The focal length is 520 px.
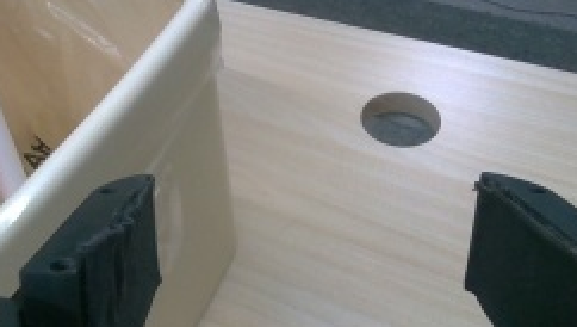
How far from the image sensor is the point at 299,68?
1.221 feet

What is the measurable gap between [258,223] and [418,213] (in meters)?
0.088

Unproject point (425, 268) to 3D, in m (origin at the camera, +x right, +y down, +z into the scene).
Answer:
(0.069, 0.053, 0.265)

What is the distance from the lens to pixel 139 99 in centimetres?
14.2

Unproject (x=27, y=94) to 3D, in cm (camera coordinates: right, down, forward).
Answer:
(-14.0, -3.7, 27.2)

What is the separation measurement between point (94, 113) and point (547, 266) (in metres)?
0.109

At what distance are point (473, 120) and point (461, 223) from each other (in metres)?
0.080

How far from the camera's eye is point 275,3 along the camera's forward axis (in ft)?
5.073

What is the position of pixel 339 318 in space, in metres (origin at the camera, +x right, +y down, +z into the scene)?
(0.024, 0.075, 0.250)

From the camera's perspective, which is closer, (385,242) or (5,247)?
(5,247)

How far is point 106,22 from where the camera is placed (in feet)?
0.706

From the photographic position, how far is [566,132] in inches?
12.65

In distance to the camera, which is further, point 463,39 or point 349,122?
point 463,39

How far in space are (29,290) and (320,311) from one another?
202 millimetres

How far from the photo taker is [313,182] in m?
0.304

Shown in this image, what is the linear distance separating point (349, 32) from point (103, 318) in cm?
35.6

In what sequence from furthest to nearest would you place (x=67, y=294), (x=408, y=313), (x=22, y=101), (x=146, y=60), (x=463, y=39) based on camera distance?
(x=463, y=39) > (x=22, y=101) > (x=408, y=313) > (x=146, y=60) > (x=67, y=294)

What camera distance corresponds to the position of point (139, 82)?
142mm

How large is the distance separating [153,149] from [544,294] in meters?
0.113

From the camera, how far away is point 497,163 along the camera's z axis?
12.12 inches

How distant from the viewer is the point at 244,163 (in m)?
0.316

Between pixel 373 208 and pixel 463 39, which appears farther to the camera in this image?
pixel 463 39

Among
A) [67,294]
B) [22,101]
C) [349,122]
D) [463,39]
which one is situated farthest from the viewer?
[463,39]
